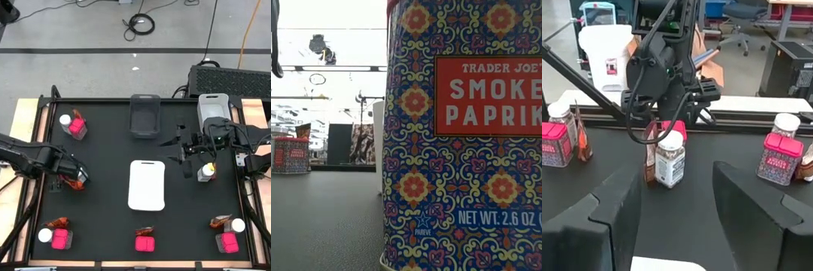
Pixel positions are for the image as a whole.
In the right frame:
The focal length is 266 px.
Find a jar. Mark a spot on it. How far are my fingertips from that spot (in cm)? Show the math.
Where the fingertips would meet: at (679, 170), depth ≈ 10.9 cm
Jar: at (670, 160), depth ≈ 46.0 cm
Forward = object depth − fingertip depth = 46.0 − 10.9 = 35.1 cm
Right of the fingertips ≈ 1.7 cm
Down from the fingertips ≈ 4.4 cm
Straight-line distance = √(forward² + right² + down²) = √(35.1² + 1.7² + 4.4²) = 35.4 cm
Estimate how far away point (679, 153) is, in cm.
46.9
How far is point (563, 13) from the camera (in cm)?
505.0
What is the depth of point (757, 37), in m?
4.231
